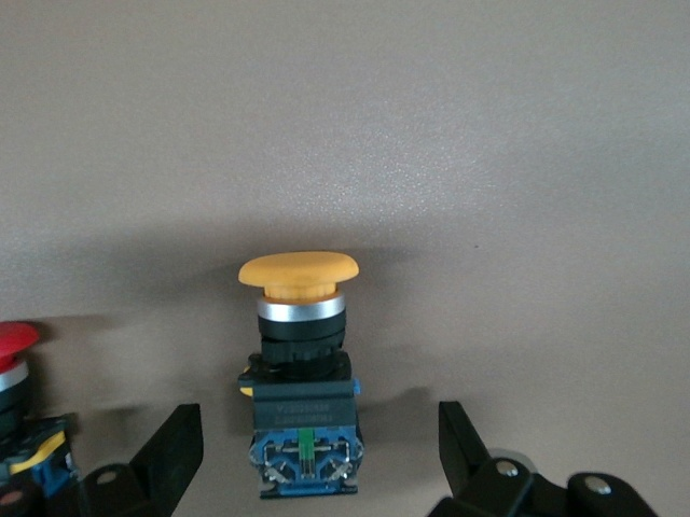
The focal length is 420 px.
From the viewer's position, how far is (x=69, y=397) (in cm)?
15.7

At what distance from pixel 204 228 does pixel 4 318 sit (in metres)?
0.081

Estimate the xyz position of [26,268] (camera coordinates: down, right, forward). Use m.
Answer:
(0.003, -0.118, 0.152)

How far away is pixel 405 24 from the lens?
0.153 m

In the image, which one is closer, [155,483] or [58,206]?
[155,483]

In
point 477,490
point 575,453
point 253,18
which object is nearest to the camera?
point 477,490

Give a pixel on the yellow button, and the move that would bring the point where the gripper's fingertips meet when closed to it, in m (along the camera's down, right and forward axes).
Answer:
(299, 324), offset (-0.038, -0.005, -0.026)

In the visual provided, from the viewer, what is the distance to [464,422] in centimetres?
13.3

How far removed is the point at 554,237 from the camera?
0.165 meters

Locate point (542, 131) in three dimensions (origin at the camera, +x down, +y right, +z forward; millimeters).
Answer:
(-50, 76, 161)

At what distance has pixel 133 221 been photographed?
0.503 ft

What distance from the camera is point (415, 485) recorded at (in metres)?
0.171

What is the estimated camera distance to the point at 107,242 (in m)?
0.153

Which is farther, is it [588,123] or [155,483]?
[588,123]

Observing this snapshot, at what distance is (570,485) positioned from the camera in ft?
0.320

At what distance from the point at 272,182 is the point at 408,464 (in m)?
0.125

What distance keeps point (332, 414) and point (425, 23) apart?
0.474 ft

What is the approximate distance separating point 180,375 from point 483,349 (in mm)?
119
